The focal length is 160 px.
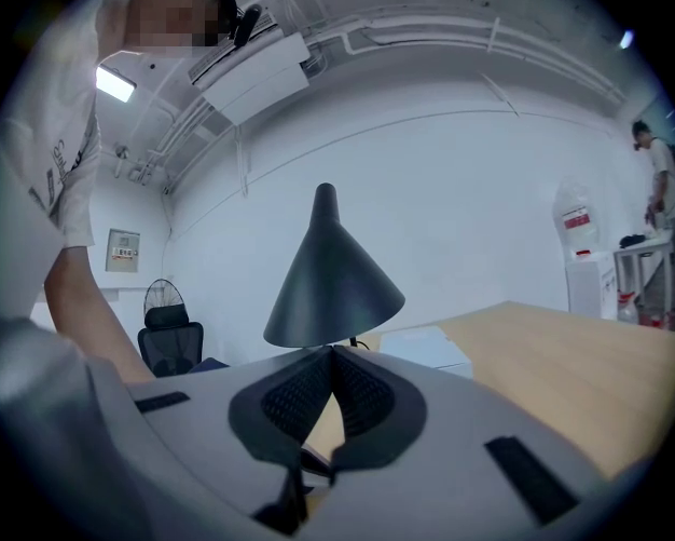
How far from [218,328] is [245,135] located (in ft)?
7.110

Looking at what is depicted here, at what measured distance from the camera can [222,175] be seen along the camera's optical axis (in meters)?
1.445

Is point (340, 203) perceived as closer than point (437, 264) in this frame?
No

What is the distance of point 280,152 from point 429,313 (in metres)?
1.691

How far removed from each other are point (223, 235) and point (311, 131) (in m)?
1.254

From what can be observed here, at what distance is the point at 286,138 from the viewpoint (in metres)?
1.209

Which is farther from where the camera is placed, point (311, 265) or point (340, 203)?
point (340, 203)

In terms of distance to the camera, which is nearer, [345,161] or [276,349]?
[345,161]

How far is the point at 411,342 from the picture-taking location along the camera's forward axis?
1.664 ft

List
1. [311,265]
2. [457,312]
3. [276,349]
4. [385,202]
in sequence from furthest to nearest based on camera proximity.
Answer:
1. [276,349]
2. [385,202]
3. [457,312]
4. [311,265]

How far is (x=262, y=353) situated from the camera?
1.176 m

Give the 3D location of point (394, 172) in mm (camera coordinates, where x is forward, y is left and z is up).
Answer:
(923, -366, 633)

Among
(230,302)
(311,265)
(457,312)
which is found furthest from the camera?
(230,302)

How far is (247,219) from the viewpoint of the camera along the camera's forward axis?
127.5 centimetres

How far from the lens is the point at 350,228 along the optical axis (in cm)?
99.8

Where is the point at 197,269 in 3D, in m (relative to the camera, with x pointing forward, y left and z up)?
(1.500, 1.571, 0.005)

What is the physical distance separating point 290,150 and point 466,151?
136.0 cm

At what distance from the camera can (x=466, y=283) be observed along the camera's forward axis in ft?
2.559

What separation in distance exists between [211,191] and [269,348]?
70.90 inches

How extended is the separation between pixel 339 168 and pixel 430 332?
1.125m

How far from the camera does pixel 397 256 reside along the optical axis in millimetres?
907

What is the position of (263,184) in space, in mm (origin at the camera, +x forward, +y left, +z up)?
(1243, 643, 750)

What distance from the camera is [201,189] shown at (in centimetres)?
157.4
